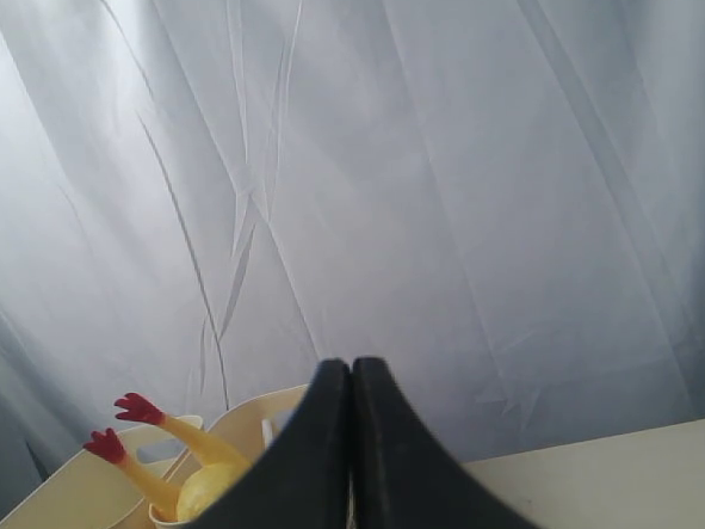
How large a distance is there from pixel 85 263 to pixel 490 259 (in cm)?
60.9

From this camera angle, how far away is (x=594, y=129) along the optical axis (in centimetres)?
71.2

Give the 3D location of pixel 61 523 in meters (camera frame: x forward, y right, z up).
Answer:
(0.691, -0.334, -0.296)

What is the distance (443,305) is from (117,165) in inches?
19.96

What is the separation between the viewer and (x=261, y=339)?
88.8 cm

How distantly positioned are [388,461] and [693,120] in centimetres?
74.9

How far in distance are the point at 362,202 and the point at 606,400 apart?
423 millimetres

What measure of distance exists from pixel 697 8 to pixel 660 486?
0.51m

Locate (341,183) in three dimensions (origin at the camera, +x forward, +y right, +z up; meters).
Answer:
(0.792, -0.015, 0.110)

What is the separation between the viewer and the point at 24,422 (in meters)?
1.17

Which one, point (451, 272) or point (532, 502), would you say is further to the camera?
point (451, 272)

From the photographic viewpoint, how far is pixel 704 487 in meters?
0.57

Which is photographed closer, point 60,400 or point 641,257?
point 641,257

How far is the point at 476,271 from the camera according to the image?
78.9cm

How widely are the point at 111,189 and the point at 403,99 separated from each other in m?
0.45

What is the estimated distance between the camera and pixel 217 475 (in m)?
0.55

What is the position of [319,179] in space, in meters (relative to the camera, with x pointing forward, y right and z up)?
(0.797, -0.046, 0.116)

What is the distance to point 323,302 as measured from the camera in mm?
850

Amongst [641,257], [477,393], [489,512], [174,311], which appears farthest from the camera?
[174,311]

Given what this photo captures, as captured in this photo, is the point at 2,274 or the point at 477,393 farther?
the point at 2,274

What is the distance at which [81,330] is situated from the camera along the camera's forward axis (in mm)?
954

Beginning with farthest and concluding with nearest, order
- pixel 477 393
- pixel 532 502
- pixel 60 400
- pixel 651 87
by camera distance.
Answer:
pixel 60 400 → pixel 477 393 → pixel 651 87 → pixel 532 502

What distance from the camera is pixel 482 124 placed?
734mm
